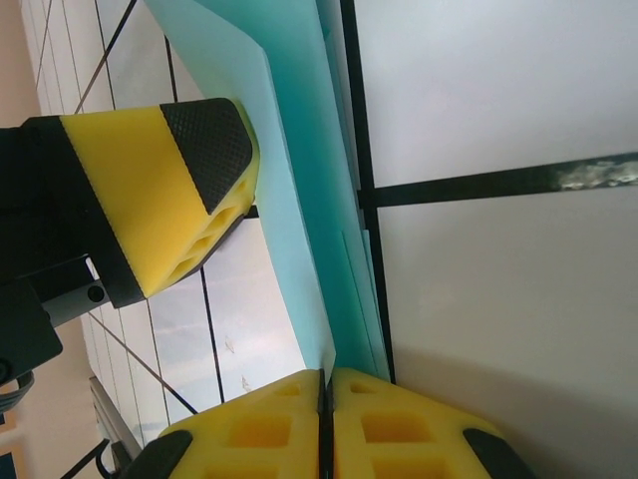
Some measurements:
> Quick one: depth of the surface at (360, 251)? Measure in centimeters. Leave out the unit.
8.3
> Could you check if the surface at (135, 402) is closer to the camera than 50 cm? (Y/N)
Y.
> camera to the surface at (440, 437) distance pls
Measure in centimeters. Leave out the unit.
6.0
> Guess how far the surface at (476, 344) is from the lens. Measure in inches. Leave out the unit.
2.7
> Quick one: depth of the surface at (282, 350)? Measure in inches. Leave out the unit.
4.8
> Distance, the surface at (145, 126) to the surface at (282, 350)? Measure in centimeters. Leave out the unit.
7.4
